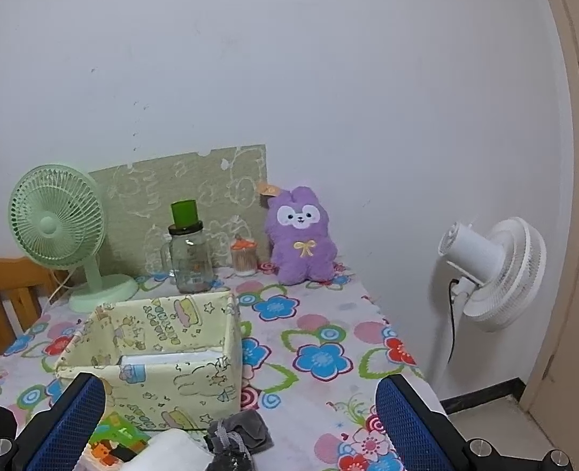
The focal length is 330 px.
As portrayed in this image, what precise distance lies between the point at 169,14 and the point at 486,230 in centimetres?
102.1

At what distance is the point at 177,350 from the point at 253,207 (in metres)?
0.42

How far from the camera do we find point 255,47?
2.215 ft

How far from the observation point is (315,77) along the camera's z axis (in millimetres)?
711

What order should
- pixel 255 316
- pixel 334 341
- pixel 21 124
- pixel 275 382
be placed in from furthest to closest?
pixel 21 124 > pixel 255 316 > pixel 334 341 > pixel 275 382

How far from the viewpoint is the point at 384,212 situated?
81.6 cm

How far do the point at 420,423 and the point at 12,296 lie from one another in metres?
1.06

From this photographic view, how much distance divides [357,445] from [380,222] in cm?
61.2

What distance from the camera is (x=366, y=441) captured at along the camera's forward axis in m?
0.28

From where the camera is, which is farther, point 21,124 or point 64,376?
point 21,124

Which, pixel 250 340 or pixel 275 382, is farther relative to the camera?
pixel 250 340

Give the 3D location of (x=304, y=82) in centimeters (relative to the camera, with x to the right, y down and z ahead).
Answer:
(4.5, -35.7, 71.2)

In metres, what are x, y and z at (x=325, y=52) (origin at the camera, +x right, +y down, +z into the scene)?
(0.100, -0.437, 0.697)

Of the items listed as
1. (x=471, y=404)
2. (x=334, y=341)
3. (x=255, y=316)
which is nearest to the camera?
(x=334, y=341)

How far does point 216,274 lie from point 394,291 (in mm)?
485

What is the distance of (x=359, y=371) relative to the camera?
397mm

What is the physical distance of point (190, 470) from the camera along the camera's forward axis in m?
0.23

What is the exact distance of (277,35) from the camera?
673mm

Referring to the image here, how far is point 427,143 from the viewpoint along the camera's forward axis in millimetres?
783

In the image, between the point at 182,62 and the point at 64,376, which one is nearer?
the point at 64,376

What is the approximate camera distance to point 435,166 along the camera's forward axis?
2.628 ft

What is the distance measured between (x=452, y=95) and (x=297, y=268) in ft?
2.07

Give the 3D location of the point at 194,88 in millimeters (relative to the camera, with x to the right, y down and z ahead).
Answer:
(-203, -345, 682)
